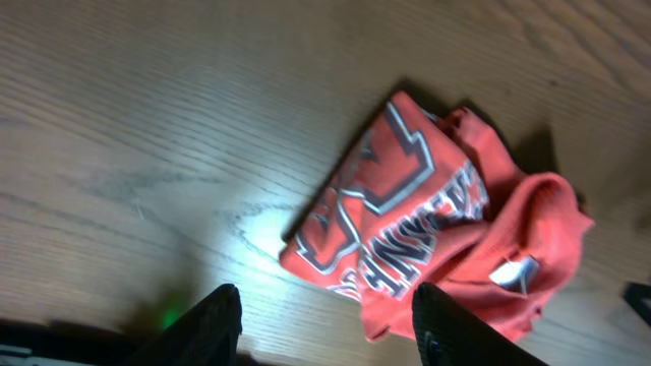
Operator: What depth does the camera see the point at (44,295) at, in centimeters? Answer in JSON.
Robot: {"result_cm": 29.9}
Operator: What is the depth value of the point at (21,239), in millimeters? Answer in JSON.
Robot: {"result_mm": 275}
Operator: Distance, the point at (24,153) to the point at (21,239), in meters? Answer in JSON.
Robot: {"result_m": 0.081}
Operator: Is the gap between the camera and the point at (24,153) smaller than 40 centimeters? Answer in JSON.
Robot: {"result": true}
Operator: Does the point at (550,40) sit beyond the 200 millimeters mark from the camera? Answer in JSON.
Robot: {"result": true}
